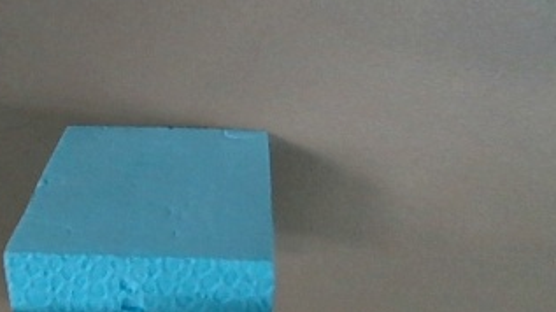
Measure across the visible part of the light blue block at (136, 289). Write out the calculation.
Physical size: about 5.7 cm
Endpoints: (10, 285), (273, 294)
Size in pixels = sqrt((273 - 10)^2 + (294 - 285)^2) = 263 px
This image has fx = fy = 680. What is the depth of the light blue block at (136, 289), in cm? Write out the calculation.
Depth = focal length * physical size / size in pixels = 680 * 5.7 / 263 = 14.7 cm
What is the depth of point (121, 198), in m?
0.16
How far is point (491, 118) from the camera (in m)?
0.19
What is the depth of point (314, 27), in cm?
18.3
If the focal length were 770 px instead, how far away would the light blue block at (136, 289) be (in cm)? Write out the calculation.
Depth = focal length * physical size / size in pixels = 770 * 5.7 / 263 = 16.7 cm
